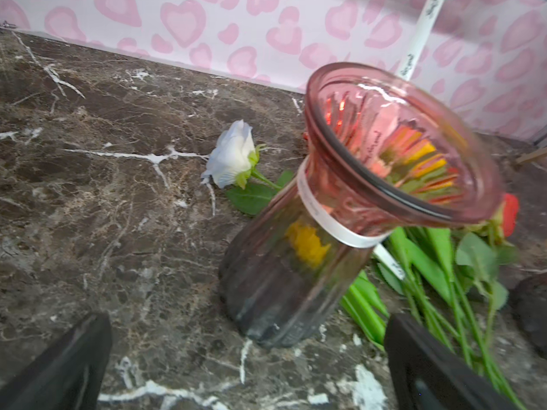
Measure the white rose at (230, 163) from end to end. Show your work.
True size ≈ 7.4 cm
Edges: (218, 186), (250, 126)
Apparent size = √((250 − 218)² + (186 − 126)²) = 68 px
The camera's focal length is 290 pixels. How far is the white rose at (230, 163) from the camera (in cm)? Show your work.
Depth = focal length × true size ÷ apparent size = 290 × 7.4 ÷ 68 = 31.6 cm
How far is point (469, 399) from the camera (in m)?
0.065
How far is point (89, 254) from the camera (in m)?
0.271
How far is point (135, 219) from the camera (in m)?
0.303
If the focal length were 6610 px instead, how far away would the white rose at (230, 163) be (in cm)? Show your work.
Depth = focal length × true size ÷ apparent size = 6610 × 7.4 ÷ 68 = 719.3 cm
